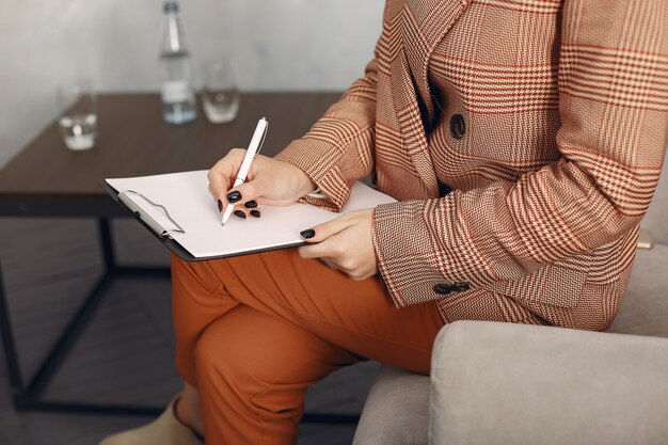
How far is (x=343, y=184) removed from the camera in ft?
4.32

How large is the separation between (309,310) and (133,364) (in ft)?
3.12

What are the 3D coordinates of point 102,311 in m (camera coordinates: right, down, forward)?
(-0.60, 0.23, 2.29)

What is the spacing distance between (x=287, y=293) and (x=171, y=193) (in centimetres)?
22

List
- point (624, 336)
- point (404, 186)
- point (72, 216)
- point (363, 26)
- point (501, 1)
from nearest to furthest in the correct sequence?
point (624, 336) < point (501, 1) < point (404, 186) < point (72, 216) < point (363, 26)

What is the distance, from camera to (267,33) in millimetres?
2609

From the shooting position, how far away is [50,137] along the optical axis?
2008 mm

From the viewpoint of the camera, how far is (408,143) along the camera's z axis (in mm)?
1248

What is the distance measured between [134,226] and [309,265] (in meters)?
1.62

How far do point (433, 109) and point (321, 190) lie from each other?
0.21 meters

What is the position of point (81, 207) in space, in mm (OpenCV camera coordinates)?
(-489, -29, 1700)

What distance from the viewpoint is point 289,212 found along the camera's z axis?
4.10 feet

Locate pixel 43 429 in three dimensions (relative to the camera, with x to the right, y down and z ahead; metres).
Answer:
(-0.61, 0.44, 1.85)

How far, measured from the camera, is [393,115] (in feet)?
4.15

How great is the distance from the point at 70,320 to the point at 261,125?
3.91 feet

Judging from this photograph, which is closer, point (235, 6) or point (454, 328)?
point (454, 328)

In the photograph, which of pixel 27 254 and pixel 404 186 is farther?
pixel 27 254

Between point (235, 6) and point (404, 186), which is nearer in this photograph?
point (404, 186)

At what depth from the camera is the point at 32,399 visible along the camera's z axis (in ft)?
6.28

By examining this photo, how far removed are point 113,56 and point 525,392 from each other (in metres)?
2.14

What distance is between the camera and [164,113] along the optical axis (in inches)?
81.6

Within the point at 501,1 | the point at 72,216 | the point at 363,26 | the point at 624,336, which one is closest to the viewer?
the point at 624,336

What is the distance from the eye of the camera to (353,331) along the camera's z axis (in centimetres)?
124
